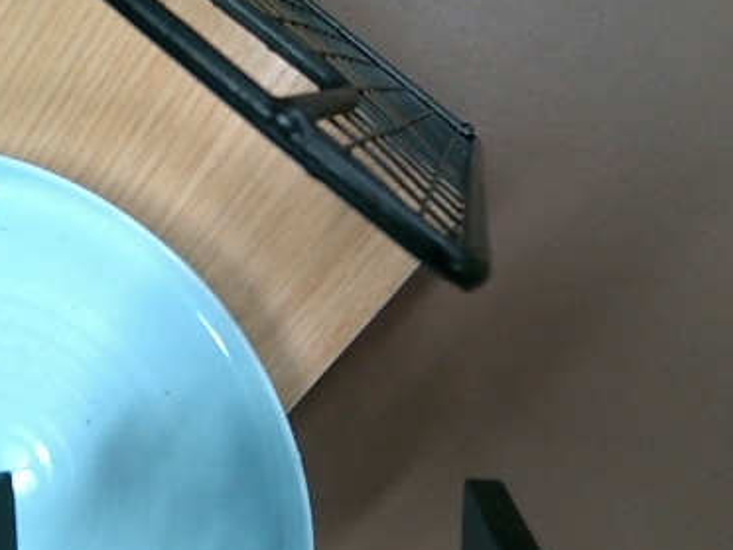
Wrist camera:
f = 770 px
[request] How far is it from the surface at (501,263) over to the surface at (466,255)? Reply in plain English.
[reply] Taking depth into account, the surface at (501,263) and the surface at (466,255) are 25.5 centimeters apart.
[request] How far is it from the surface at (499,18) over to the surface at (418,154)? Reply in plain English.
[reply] Taking depth into account, the surface at (499,18) and the surface at (418,154) are 18.4 centimeters apart.
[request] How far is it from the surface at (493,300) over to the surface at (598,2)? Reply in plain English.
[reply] Taking depth into account, the surface at (493,300) and the surface at (598,2) are 13.1 centimeters apart.
